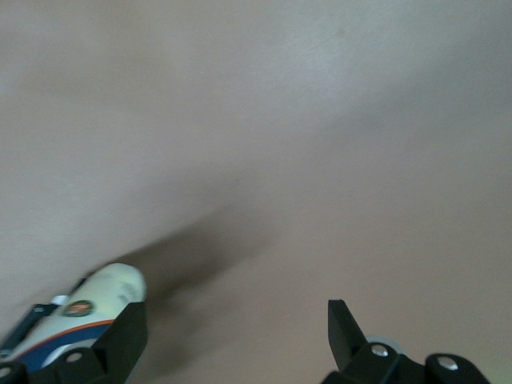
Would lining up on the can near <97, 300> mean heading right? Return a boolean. false
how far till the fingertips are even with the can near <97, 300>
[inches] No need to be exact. approximately 6 inches
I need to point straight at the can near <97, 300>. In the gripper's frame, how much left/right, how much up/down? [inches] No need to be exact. left by 6 inches; down by 3 inches
